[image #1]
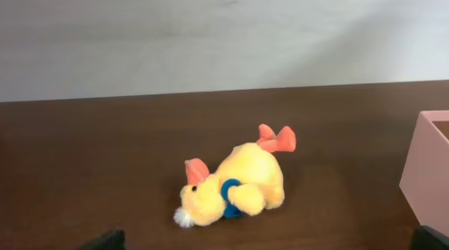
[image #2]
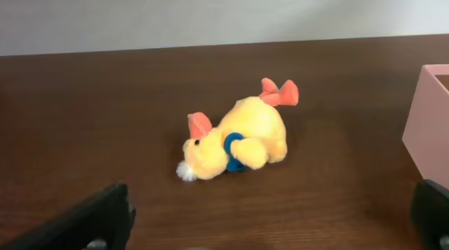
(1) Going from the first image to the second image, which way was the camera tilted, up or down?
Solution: Down
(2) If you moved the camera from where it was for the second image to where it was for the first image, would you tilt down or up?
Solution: Up
